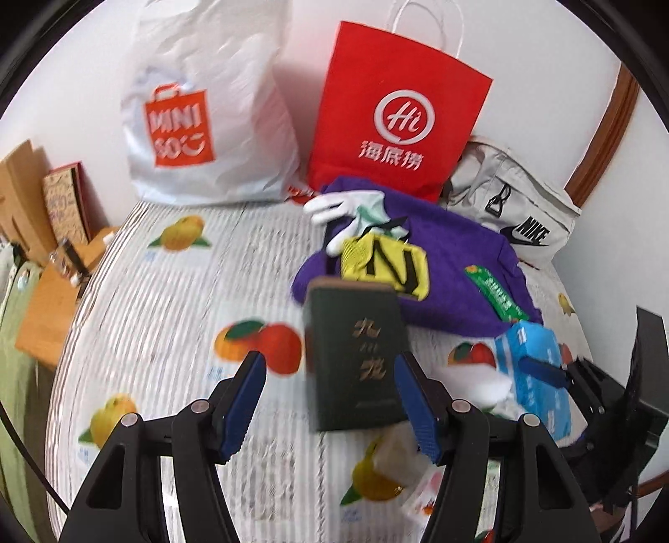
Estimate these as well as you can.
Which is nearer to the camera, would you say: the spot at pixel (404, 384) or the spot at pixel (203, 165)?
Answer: spot at pixel (404, 384)
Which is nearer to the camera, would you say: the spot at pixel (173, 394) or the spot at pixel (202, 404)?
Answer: spot at pixel (202, 404)
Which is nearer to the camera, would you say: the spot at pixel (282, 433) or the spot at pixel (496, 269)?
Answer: spot at pixel (282, 433)
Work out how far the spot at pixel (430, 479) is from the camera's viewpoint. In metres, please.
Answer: 0.182
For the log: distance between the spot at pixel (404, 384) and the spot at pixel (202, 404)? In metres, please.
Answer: 0.080
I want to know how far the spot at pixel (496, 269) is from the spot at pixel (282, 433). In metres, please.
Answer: 0.411
